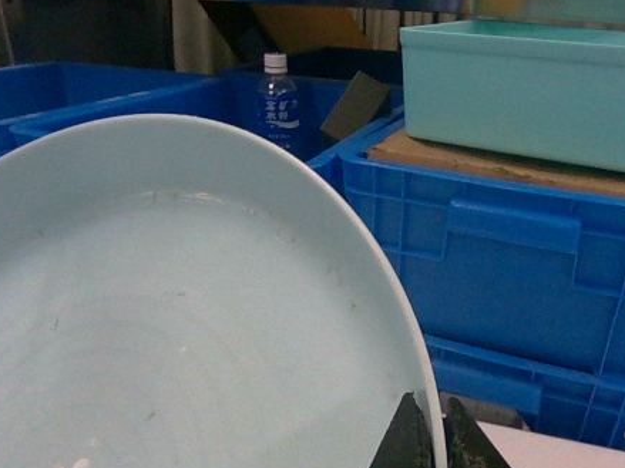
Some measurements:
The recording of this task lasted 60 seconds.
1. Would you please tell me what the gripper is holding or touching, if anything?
A round, whitish dish
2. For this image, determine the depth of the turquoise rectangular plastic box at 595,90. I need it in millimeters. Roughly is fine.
Around 459 millimeters
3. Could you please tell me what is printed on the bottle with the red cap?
The bottle's cap is actually white, not red, and its blue label has white Chinese characters.
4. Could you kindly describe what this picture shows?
A large, round, whitish dish fills the foreground by the dark gripper tips, with blue plastic crates, a turquoise box and a bottle behind it.
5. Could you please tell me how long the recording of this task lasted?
60 seconds
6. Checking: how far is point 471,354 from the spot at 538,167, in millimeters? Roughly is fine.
Around 184 millimeters
